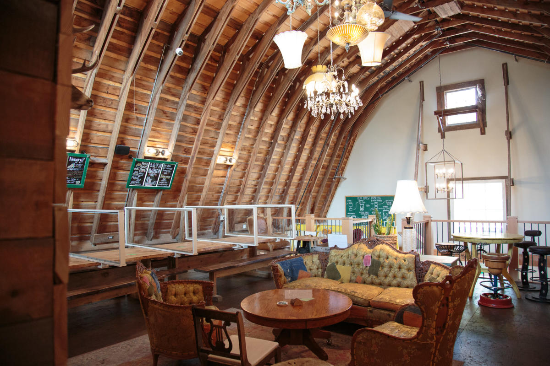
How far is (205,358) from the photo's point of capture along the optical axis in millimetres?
2438

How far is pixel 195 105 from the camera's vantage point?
7.02m

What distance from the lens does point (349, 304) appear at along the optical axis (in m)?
3.21

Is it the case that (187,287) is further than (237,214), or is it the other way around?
(237,214)

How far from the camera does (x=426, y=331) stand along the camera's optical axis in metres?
2.31

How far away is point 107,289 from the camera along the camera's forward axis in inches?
167

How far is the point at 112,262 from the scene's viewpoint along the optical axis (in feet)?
14.3

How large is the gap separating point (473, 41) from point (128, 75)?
9304 mm

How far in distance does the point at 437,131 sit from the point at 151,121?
839 centimetres

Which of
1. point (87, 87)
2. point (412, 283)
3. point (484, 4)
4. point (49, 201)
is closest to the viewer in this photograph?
point (49, 201)

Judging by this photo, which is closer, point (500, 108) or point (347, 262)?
point (347, 262)

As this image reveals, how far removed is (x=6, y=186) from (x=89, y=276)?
4.24 m

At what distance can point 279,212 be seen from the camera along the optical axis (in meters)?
5.83

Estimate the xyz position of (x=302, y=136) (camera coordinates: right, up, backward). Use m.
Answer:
(0.82, 1.37, -9.89)

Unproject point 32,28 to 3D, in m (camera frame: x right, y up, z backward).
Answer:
(-0.58, 0.37, -0.80)

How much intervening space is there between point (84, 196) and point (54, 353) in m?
6.15

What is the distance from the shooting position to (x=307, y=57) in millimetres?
7855

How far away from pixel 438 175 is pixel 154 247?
26.0 ft

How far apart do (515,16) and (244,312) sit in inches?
285

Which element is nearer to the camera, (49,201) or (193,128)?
(49,201)

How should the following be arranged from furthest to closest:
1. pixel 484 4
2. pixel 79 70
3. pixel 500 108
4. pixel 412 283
pixel 500 108 → pixel 484 4 → pixel 412 283 → pixel 79 70

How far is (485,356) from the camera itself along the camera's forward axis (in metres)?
3.24

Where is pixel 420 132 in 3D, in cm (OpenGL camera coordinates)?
(454, 158, -1051)
